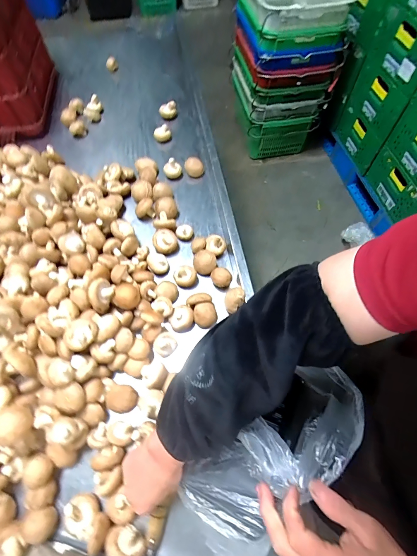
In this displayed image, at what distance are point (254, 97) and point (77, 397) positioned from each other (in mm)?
1605

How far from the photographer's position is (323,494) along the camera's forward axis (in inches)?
10.68

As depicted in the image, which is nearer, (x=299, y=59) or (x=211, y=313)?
(x=211, y=313)

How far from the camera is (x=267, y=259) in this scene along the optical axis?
5.569 ft

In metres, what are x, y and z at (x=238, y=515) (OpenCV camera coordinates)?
(0.036, 0.286, 0.341)

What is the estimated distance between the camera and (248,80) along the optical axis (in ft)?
5.17

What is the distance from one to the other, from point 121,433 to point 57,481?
0.12 meters

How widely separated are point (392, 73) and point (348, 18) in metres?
0.38

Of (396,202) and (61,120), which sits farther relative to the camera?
(396,202)

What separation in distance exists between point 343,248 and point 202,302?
1348mm

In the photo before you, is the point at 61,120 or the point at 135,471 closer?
the point at 135,471

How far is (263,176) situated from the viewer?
69.97 inches

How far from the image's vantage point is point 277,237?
1638 millimetres

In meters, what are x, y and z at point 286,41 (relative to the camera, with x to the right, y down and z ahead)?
(0.356, -1.079, 1.292)

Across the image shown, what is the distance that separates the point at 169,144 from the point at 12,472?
82.3 cm

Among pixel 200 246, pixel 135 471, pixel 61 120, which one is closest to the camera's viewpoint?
pixel 135 471

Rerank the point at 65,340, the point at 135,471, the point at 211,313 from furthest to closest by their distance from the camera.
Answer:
the point at 211,313, the point at 65,340, the point at 135,471

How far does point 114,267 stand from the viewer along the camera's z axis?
0.55 metres

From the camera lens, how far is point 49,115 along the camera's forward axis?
35.58 inches

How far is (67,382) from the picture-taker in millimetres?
450

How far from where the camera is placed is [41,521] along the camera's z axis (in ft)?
1.38

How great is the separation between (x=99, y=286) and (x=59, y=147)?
579 millimetres

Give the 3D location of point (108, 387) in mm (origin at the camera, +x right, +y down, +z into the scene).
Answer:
(-178, 195, 506)
